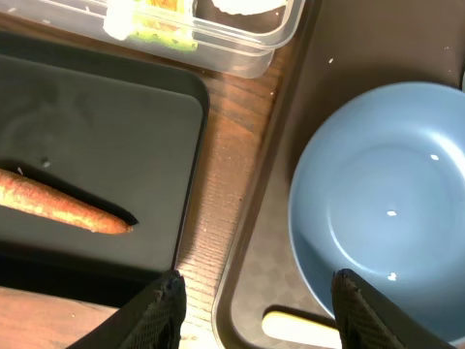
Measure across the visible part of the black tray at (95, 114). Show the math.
Physical size ≈ 20.5 cm
Edge pixels: (27, 290), (79, 50)
Size in the image = √((79 - 27)² + (290 - 50)²) = 246 px
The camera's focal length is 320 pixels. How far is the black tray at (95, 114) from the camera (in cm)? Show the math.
Depth = focal length · physical size / size in the image = 320 · 20.5 / 246 = 26.7 cm
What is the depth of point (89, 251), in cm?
27.2
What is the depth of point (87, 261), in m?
0.272
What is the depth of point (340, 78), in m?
0.287
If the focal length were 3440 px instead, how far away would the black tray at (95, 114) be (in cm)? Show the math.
Depth = focal length · physical size / size in the image = 3440 · 20.5 / 246 = 286.7 cm
